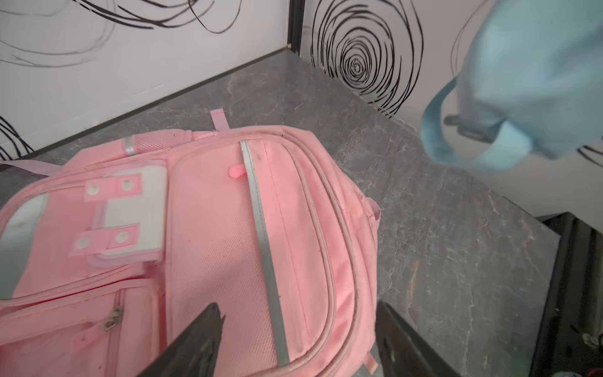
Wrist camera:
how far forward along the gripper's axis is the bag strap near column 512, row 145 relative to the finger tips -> Around 0.051m.
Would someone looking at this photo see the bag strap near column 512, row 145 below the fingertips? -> No.
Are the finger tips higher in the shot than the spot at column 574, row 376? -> Yes.
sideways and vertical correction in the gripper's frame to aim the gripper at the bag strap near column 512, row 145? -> 0.118m to the right, then 0.057m up.
